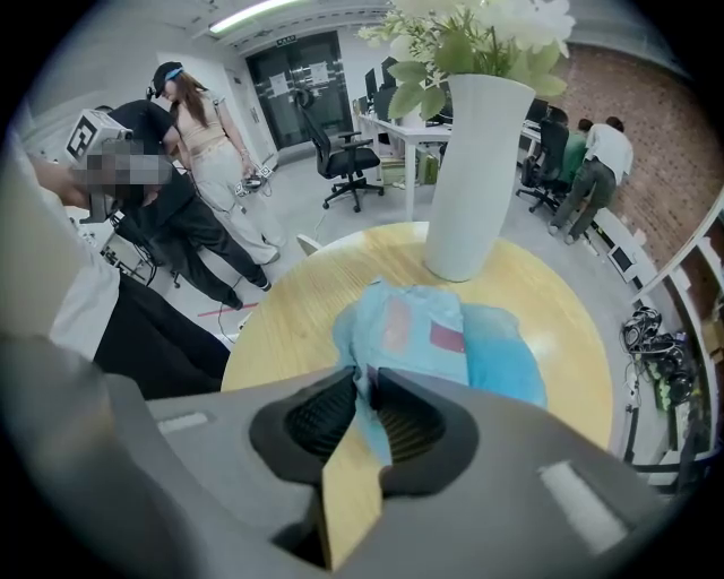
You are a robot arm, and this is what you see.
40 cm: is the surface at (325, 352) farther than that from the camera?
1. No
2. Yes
1
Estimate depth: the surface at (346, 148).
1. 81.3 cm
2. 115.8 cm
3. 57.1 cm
2
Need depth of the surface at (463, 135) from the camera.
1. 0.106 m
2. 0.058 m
1
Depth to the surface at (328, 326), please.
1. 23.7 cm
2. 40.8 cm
1
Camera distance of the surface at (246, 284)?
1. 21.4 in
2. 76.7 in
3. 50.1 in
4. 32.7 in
3
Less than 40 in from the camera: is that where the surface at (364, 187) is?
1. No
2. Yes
1
